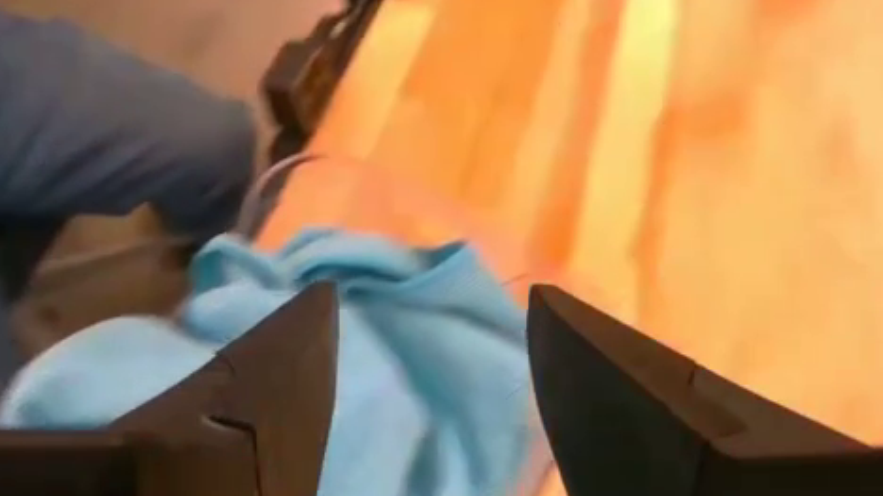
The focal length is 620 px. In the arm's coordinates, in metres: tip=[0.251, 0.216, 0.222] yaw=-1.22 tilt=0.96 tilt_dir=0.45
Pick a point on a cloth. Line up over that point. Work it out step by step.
Cloth: pixel (429, 440)
Spot straight below the gripper: (463, 458)
Gap right in the picture ≈ -0.012 m
Gap up in the picture ≈ 0.005 m
Picture right, in the arm's axes = (cos(yaw), sin(yaw)) = (cos(-1.22), sin(-1.22)) = (0.344, -0.939)
Picture up, in the arm's axes = (-sin(yaw), cos(yaw)) = (0.939, 0.344)
Move = gap right × picture right + gap up × picture up = -0.012 × (0.344, -0.939) + 0.005 × (0.939, 0.344) = (0.001, 0.013) m
Goal = tip + move = (0.251, 0.216) + (0.001, 0.013) = (0.252, 0.229) m
Distance to move = √(0.001² + 0.013²) = 0.013 m
Lined up before the move (within 0.02 m)? 0.013 < 0.02, so yes
